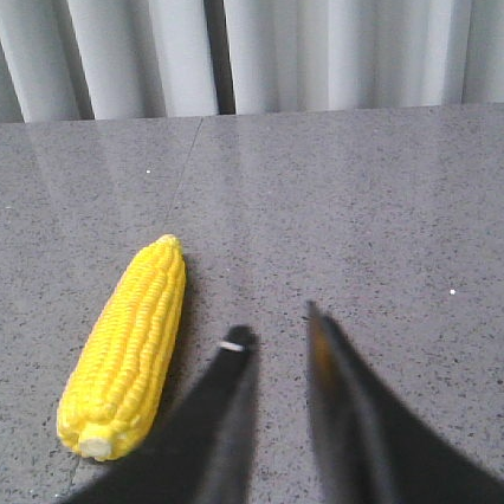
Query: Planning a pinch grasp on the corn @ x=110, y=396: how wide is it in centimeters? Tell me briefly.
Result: 4.8 centimetres or so.
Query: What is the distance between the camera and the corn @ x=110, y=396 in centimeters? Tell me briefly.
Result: It's about 29.7 centimetres away.
